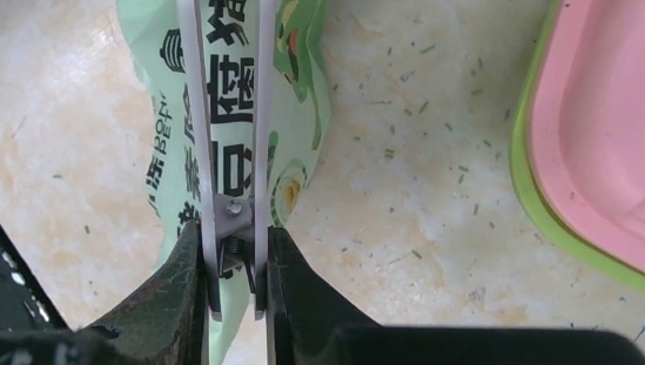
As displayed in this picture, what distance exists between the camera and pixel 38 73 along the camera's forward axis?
1.161 ft

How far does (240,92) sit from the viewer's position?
0.174m

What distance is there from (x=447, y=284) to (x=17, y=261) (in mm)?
320

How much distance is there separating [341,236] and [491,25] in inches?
6.73

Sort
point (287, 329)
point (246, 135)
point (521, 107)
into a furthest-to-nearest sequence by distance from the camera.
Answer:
point (521, 107)
point (246, 135)
point (287, 329)

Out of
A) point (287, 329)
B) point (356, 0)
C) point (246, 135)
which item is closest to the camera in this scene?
point (287, 329)

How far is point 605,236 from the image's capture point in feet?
0.844

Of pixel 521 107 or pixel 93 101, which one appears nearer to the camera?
pixel 521 107

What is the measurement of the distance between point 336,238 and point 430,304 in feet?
0.255

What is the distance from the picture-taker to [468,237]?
0.355 metres

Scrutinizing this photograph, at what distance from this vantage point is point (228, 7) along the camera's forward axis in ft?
0.573

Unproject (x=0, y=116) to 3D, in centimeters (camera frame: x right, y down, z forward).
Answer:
(-24.5, -5.0, 35.8)

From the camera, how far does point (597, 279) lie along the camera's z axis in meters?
0.355

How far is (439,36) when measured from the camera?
1.124 feet

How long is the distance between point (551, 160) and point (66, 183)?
1.046 feet

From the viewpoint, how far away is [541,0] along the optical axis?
0.338 m

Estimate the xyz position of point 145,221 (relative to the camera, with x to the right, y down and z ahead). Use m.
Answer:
(-0.131, 0.028, 0.362)

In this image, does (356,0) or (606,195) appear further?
(356,0)

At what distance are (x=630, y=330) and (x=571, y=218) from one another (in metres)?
0.150

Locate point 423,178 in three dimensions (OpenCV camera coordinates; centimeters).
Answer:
(6.7, -0.3, 35.2)

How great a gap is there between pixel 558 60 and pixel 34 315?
1.275ft

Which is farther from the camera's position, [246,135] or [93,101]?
[93,101]

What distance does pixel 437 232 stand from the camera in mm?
356
